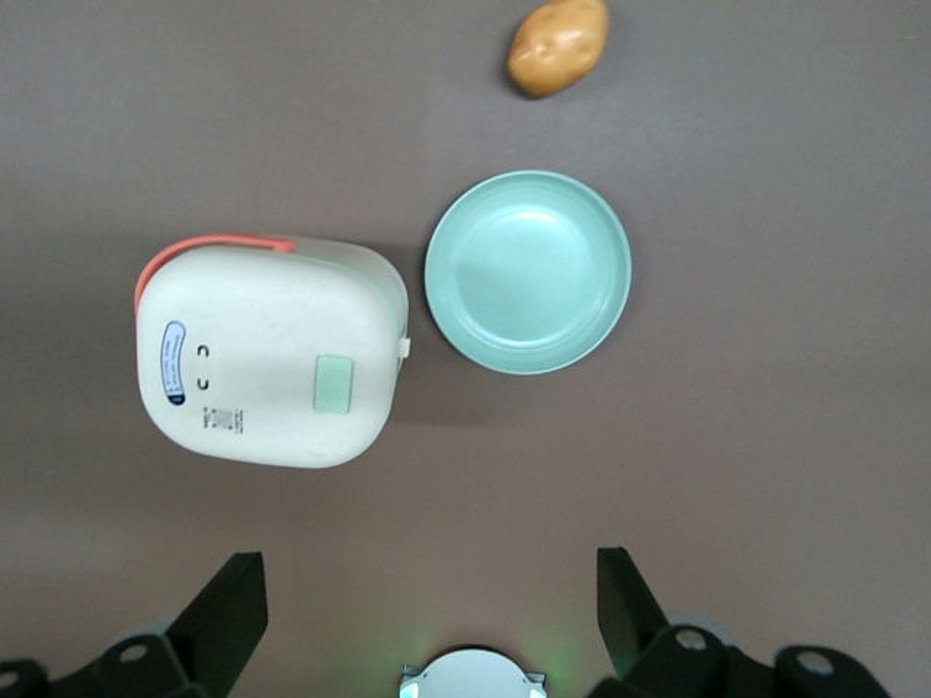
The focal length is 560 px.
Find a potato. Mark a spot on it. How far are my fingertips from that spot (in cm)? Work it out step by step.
Where the fingertips would meet: at (436, 542), depth: about 15.5 cm
Potato: at (556, 42), depth: about 45.8 cm
Ahead = object depth - fingertip depth = 45.8 - 15.5 = 30.3 cm
Right of the fingertips: about 7.9 cm
Down from the fingertips: about -30.6 cm
Distance = sqrt(ahead^2 + right^2 + down^2) = sqrt(30.3^2 + 7.9^2 + (-30.6)^2) = 43.8 cm
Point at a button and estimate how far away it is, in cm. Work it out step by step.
Location: (335, 386)
Edge pixels: (315, 383), (353, 386)
Span in pixels = sqrt((353 - 315)^2 + (386 - 383)^2) = 38 px
Physical span: about 2.7 cm
Distance = focal length * physical span / span in pixels = 560 * 2.7 / 38 = 39.8 cm
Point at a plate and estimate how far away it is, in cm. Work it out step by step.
Location: (530, 269)
Edge pixels: (424, 272), (632, 272)
Span in pixels = 632 - 424 = 208 px
Physical span: about 20.3 cm
Distance = focal length * physical span / span in pixels = 560 * 20.3 / 208 = 54.7 cm
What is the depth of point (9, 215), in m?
0.551
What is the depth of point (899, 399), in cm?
61.3
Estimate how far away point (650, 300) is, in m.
0.578
